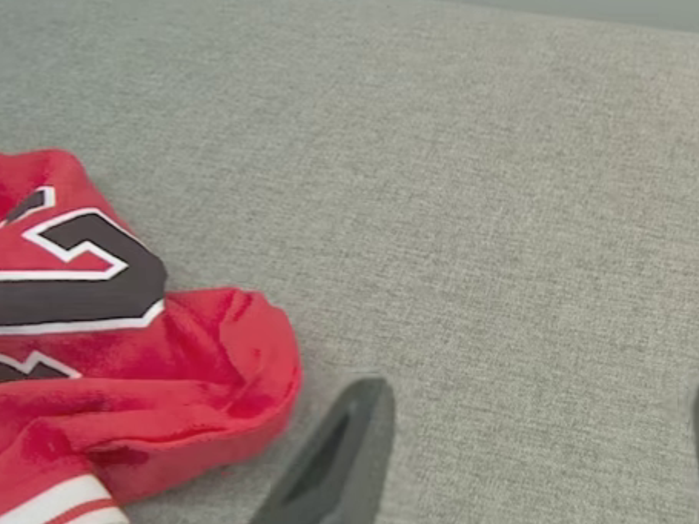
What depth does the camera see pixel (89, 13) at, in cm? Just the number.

42.6

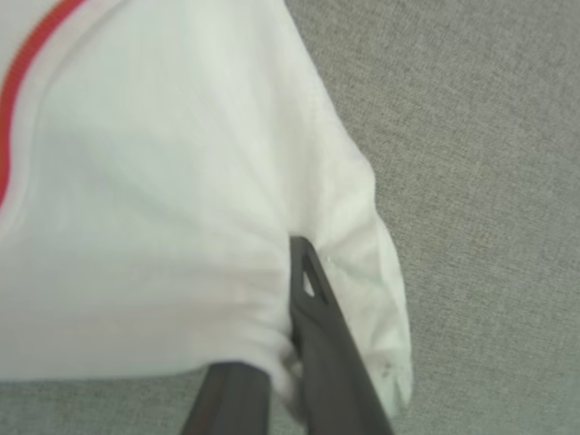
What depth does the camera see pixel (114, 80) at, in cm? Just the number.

10.3

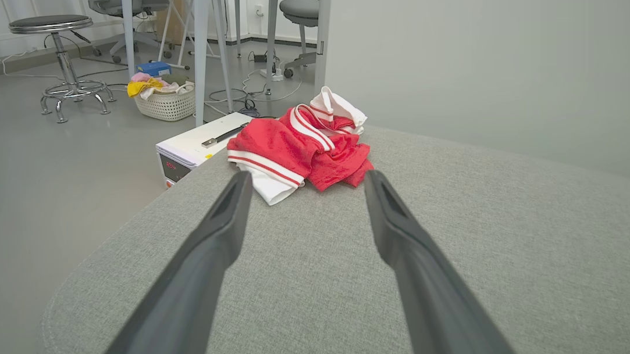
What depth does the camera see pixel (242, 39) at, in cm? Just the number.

277.7

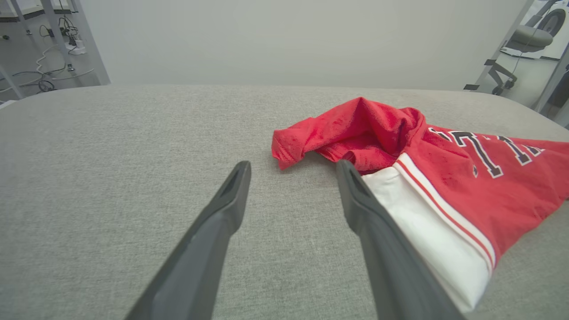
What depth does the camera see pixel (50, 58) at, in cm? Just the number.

128.3

